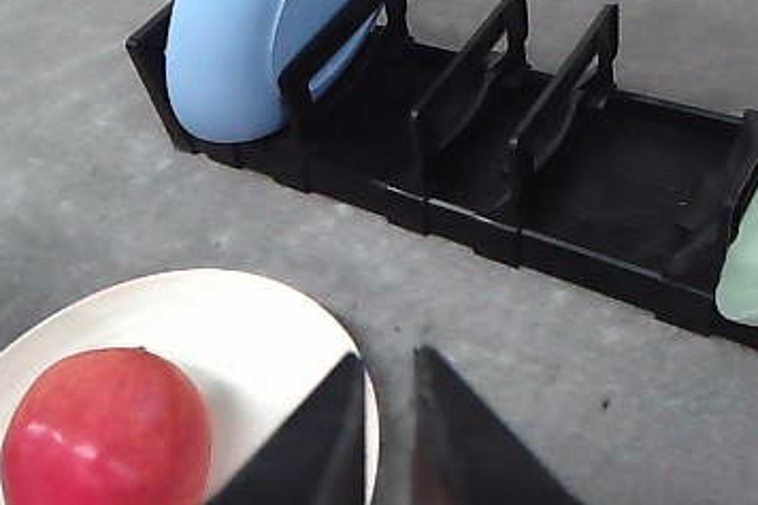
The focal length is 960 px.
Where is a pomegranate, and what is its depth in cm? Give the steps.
Location: (105, 452)
Endpoints: (1, 455), (209, 455)
Apparent size = 209 - 1 = 208 px
Actual size ≈ 7.5 cm
Depth = focal length * actual size / apparent size = 960 * 7.5 / 208 = 34.6 cm
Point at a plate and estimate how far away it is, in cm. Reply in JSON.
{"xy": [256, 346], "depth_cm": 44.2}
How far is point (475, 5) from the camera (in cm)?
61.0
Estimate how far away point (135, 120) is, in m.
0.594
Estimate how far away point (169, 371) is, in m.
0.383
